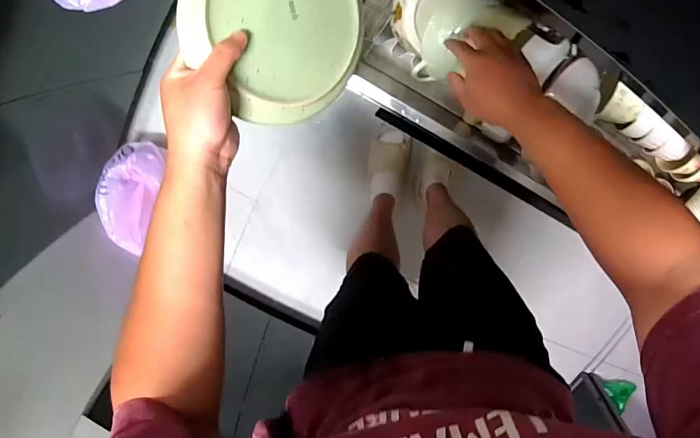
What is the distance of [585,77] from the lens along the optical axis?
0.56 m

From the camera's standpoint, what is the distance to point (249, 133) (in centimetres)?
116.7

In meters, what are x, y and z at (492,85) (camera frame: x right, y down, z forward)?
(0.142, -0.137, 0.407)

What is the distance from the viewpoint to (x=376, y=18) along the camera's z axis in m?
0.64

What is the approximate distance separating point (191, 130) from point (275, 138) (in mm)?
872

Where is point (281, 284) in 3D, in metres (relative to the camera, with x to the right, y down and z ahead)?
(-0.218, 0.201, 1.325)

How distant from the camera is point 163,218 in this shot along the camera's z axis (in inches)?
12.13

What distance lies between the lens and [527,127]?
370 millimetres

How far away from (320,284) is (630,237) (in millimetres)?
1095

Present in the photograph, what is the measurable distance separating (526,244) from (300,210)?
725 mm

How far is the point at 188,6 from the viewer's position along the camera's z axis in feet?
1.02

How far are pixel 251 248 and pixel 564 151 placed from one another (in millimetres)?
1093

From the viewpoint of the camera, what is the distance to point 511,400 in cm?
37.6

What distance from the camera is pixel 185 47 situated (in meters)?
0.32

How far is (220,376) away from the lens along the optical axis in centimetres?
33.3

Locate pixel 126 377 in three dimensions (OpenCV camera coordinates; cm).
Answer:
(-18.3, 12.2, 29.0)

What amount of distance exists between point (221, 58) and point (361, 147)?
835mm
